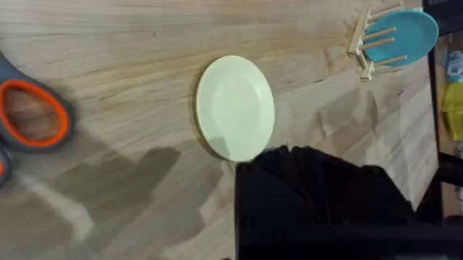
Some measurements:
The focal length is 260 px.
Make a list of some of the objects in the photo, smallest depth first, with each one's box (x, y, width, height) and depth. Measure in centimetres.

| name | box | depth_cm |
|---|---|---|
| scissors with orange handle | [0, 52, 74, 134] | 15.6 |
| pale yellow plate | [196, 56, 79, 106] | 29.2 |
| teal plate | [365, 10, 73, 56] | 46.1 |
| wooden dish rack | [348, 1, 59, 80] | 49.3 |
| yellow plastic object | [443, 82, 20, 59] | 181.9 |

